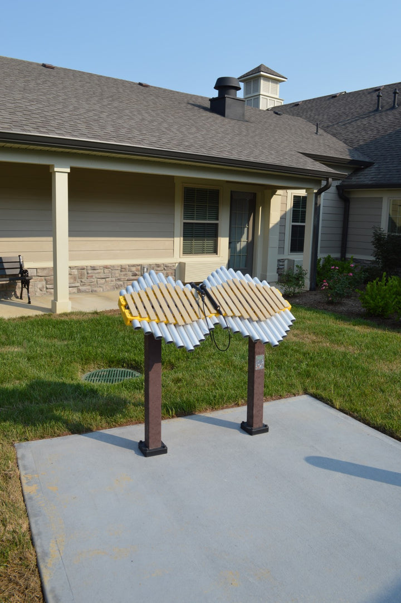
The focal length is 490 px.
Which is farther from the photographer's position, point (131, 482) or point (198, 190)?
point (198, 190)

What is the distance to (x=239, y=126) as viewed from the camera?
12.4m

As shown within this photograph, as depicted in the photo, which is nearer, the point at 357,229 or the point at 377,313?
the point at 377,313

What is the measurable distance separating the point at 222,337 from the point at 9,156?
13.6ft

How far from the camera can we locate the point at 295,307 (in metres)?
9.41

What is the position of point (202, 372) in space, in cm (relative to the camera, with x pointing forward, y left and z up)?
(534, -2, -77)

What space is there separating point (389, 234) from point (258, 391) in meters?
9.22

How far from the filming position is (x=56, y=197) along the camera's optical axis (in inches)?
306

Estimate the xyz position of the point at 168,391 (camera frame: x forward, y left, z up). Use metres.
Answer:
(4.81, 0.31, -0.87)

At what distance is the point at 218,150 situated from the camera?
32.0 ft

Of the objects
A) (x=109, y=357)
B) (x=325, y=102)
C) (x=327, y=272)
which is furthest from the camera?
(x=325, y=102)

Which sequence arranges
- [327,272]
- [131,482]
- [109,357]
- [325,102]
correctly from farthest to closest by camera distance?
[325,102], [327,272], [109,357], [131,482]

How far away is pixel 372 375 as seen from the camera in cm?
543

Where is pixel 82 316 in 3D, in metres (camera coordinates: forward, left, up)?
(7.81, 1.87, -0.24)

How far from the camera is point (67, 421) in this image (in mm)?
4074

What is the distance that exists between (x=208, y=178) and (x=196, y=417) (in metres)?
6.42

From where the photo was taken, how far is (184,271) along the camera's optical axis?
10953mm

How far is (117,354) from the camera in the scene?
5.88 m

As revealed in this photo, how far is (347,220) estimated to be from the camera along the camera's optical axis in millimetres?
13805

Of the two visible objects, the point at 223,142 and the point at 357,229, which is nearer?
the point at 223,142

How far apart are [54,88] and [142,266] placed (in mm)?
4014

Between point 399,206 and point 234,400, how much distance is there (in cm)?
988

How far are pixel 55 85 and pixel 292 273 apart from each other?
662cm
